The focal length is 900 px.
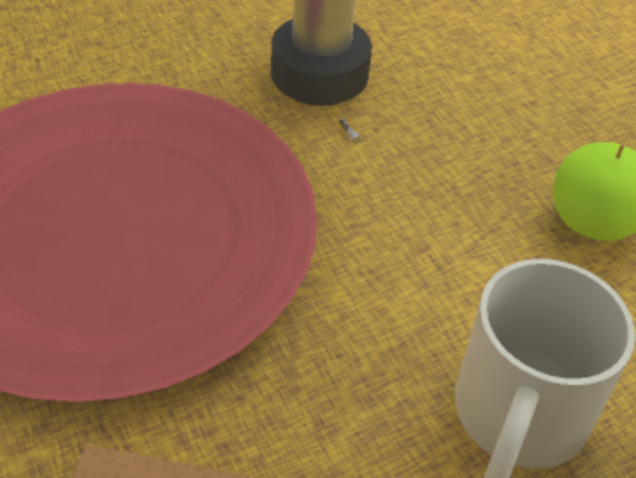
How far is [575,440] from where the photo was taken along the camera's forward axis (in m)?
0.441

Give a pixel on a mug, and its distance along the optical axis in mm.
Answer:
[550, 340], 483 mm

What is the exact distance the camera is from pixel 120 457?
16.70 inches

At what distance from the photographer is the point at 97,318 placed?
1.620ft

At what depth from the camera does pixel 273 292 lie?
19.63 inches

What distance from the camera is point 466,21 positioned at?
70.5 centimetres
